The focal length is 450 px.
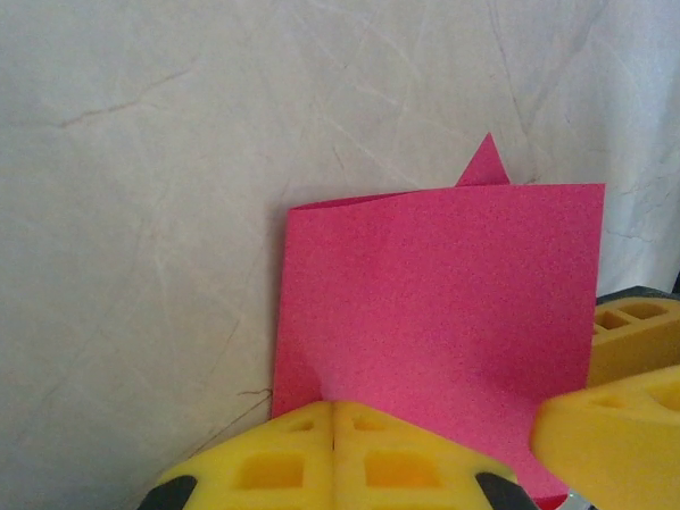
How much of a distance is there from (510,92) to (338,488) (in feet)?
0.32

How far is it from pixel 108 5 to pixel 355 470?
67 millimetres

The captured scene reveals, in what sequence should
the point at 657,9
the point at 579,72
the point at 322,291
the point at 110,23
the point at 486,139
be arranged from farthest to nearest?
the point at 657,9 > the point at 579,72 > the point at 486,139 > the point at 322,291 > the point at 110,23

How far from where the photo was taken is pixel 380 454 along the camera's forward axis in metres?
0.07

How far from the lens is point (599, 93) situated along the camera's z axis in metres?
0.15

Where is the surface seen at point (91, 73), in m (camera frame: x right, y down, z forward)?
(-0.028, -0.020, 0.049)

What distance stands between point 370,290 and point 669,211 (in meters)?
0.26

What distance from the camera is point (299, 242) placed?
7.4 cm

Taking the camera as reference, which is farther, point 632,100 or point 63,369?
point 632,100

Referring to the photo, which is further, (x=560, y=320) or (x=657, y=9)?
(x=657, y=9)

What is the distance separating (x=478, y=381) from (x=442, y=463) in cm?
4.7

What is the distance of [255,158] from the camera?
0.07m

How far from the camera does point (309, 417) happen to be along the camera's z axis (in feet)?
0.27

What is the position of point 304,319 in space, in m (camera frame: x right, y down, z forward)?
(-0.006, 0.012, 0.079)

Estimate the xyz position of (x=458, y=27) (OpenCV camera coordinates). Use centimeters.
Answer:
(2.4, -4.5, 8.9)

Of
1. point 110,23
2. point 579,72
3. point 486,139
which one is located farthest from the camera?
point 579,72

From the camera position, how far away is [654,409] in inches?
3.72

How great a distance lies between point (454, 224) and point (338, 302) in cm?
3.3

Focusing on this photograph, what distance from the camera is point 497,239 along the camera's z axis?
10.2cm

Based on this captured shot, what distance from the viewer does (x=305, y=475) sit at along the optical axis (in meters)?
0.06

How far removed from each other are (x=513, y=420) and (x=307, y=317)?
0.07m

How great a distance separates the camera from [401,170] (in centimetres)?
8.9

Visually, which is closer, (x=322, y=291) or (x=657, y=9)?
(x=322, y=291)
